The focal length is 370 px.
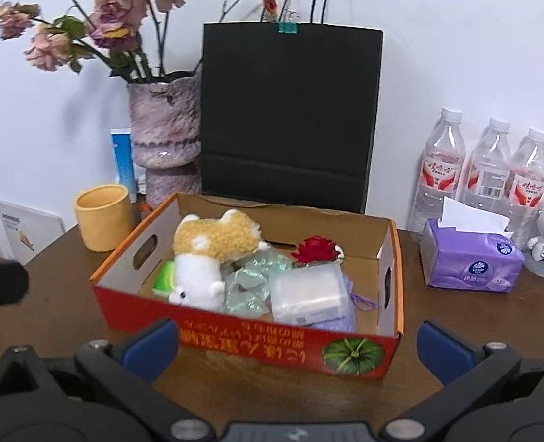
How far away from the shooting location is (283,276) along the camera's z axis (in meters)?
0.418

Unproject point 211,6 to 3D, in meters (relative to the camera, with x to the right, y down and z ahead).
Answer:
(-0.113, -0.379, 0.562)

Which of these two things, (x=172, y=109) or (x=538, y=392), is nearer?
(x=538, y=392)

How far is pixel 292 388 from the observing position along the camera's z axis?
341 millimetres

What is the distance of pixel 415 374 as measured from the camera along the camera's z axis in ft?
1.140

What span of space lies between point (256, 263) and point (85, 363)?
14.64 inches

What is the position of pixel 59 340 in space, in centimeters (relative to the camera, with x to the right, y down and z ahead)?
(-26.5, 14.3, 38.0)

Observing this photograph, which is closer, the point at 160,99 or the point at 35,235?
the point at 160,99

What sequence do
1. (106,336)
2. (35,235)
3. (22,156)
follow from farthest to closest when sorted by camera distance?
(35,235) → (22,156) → (106,336)

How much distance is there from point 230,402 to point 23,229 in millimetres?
1141

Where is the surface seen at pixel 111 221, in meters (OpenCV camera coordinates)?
(-0.250, -0.001, 0.533)

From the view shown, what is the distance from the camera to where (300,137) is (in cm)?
49.5

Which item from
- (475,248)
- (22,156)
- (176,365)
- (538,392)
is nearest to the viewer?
(538,392)

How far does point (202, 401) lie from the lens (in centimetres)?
32.4

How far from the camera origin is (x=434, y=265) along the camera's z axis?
1.502 feet

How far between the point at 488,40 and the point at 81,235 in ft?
2.443

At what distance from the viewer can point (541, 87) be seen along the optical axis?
0.435 m

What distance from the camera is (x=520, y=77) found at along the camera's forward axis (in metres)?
0.443

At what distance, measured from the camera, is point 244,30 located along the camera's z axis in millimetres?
457

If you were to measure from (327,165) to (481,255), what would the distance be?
0.246 m

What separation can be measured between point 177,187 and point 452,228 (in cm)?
46.0

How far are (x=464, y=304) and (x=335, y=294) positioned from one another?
8.11 inches
